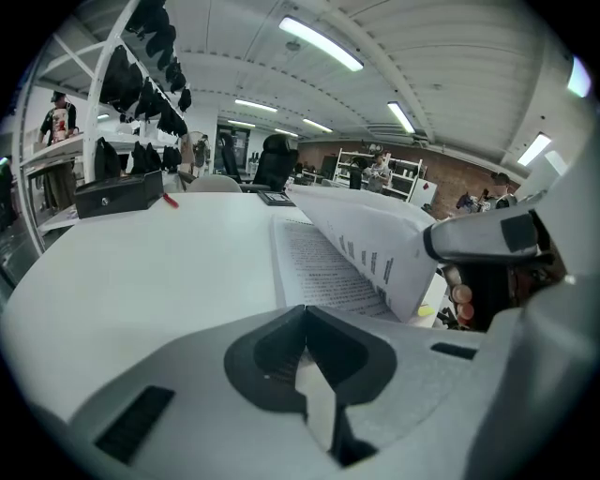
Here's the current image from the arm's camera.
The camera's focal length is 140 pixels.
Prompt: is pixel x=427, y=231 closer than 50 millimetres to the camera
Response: No

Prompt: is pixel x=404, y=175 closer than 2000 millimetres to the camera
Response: No

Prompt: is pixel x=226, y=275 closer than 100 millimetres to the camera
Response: No

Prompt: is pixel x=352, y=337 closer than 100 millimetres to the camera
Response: Yes

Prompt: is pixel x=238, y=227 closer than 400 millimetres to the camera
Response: Yes

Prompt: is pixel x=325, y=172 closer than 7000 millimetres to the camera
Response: Yes

